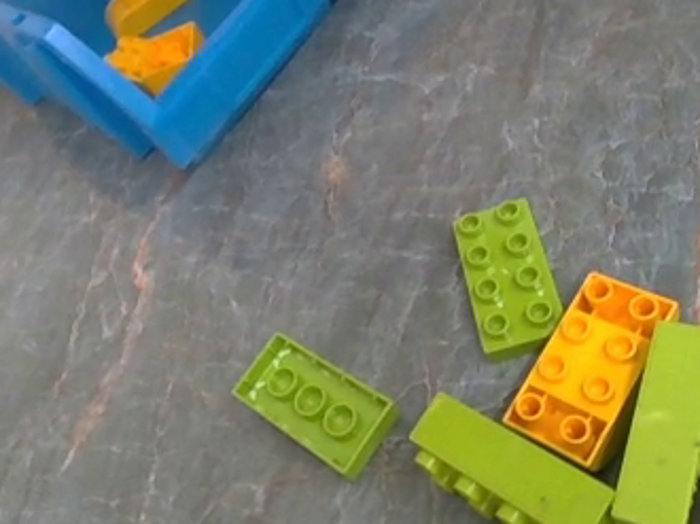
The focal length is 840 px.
[request] If this image were displayed mirrored, would the loose legos show up on the right or left half?
[reply] left
[request] Seen from the camera, to align the gripper with the loose legos, should I move the gripper right or left?
[reply] right
